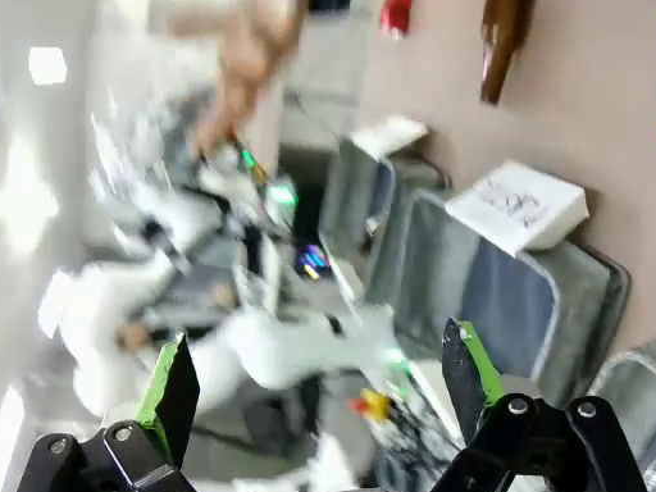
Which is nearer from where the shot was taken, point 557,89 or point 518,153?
point 557,89

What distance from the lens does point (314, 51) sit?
2.48 m

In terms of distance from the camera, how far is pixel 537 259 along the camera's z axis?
384 millimetres

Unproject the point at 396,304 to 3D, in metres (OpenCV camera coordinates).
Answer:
(0.096, 0.082, 0.649)

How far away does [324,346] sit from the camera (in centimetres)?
93.0

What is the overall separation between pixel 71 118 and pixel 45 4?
147.3 centimetres

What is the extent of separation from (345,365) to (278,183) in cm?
114.1

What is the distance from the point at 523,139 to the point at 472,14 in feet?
0.73

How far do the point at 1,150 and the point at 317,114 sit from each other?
2.23 meters

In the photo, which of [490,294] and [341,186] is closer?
[490,294]

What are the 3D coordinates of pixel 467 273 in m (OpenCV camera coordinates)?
(0.189, 0.038, 0.618)

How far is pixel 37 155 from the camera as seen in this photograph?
11.269 feet

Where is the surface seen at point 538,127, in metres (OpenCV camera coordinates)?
(0.246, -0.135, 0.496)

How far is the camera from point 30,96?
311.3 cm

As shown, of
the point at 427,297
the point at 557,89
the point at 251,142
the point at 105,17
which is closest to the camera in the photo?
the point at 557,89

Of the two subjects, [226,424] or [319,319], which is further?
[226,424]

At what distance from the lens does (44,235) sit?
3.67 meters

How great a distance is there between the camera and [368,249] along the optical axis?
0.85m

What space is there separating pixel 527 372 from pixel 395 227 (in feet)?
0.90

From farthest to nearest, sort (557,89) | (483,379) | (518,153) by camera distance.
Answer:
1. (518,153)
2. (557,89)
3. (483,379)

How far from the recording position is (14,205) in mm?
2952

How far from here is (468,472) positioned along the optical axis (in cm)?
8.1

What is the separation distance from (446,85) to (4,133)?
10.617 ft
